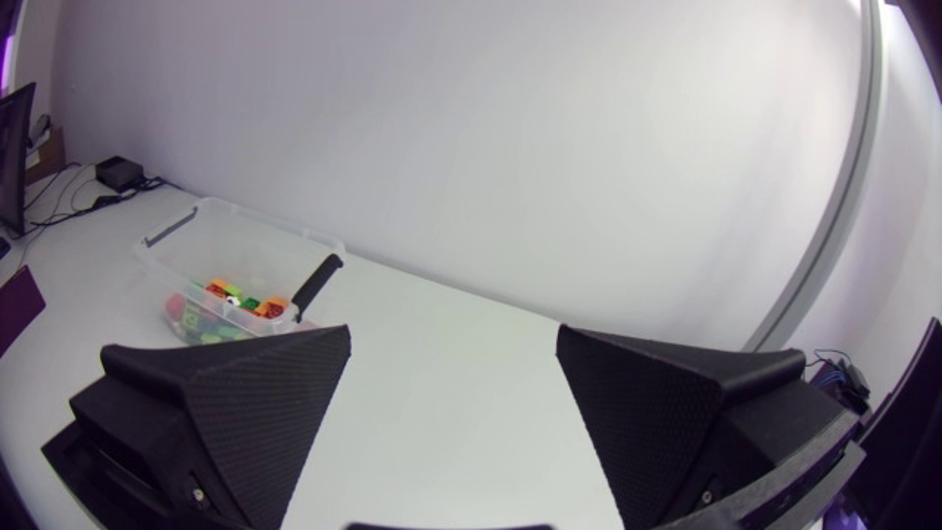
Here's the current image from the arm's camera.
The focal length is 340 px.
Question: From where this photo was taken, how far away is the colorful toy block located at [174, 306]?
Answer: 337 millimeters

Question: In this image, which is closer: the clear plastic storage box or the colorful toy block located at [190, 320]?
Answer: the colorful toy block

